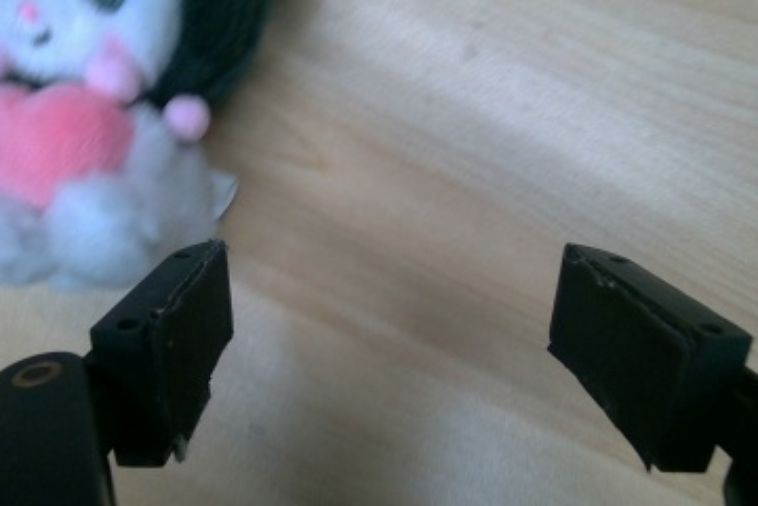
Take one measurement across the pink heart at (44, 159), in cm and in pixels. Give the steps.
Physical span ≈ 2.4 cm
Edges: (42, 90), (46, 204)
Apparent span = √((46 − 42)² + (204 − 90)²) = 114 px
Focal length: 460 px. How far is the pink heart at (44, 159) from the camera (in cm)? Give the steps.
Depth = focal length × physical span ÷ apparent span = 460 × 2.4 ÷ 114 = 9.7 cm
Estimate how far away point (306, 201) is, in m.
0.14
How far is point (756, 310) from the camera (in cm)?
13.5
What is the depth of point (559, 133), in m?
0.13
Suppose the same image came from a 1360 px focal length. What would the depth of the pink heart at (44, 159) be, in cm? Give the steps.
Depth = focal length × physical span ÷ apparent span = 1360 × 2.4 ÷ 114 = 28.6 cm
